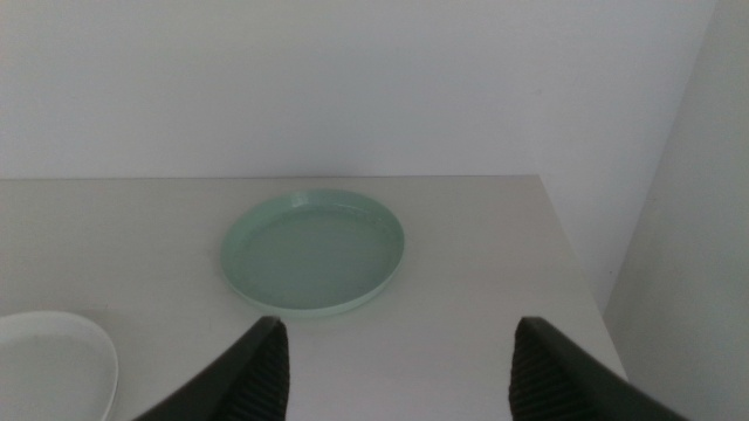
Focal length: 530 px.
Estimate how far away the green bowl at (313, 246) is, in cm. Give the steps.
Physical size ≈ 18.0 cm
Edge pixels: (221, 253), (402, 253)
Size in pixels = 402 - 221 = 181 px
Distance from the camera = focal length · physical size / size in pixels = 530 · 18.0 / 181 = 52.7 cm
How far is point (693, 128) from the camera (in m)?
0.572
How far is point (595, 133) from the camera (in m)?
0.621
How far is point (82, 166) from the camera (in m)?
0.664
